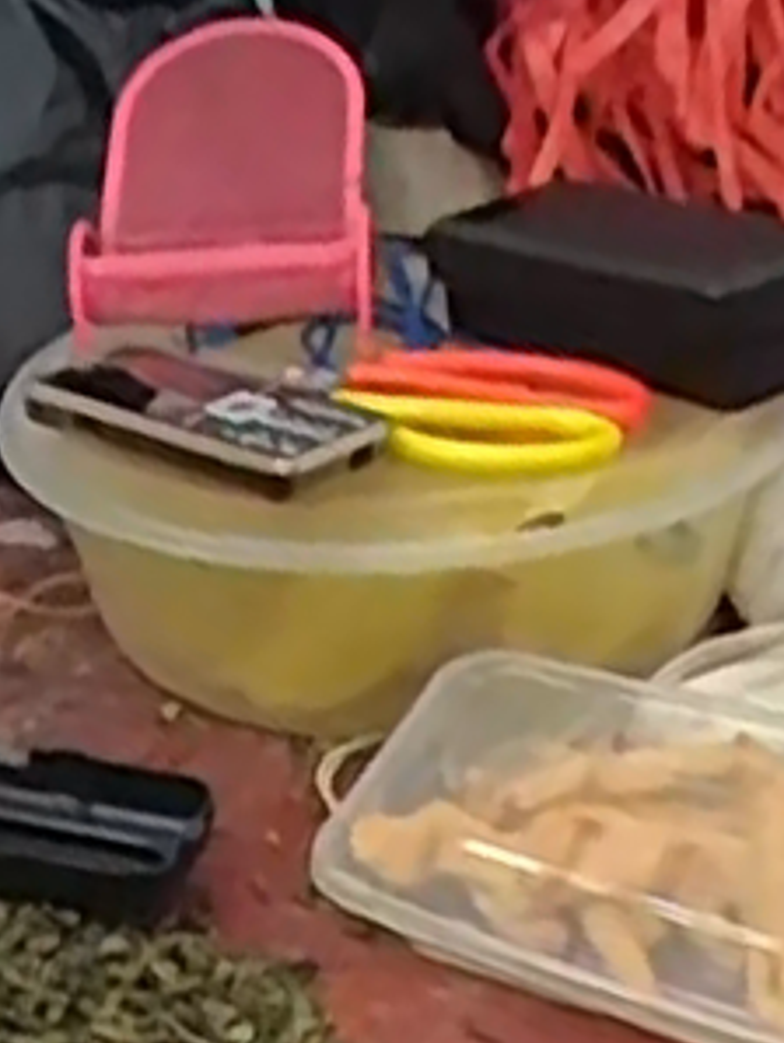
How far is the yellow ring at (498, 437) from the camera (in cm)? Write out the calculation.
Edges: (340, 399), (613, 421)
True span ≈ 9.2 cm
Span in pixels = sqrt((613 - 340)^2 + (421 - 399)^2) = 274 px
Focal length ≈ 1990 px
Distance from the camera = focal length * true span / span in pixels = 1990 * 9.2 / 274 = 66.8 cm
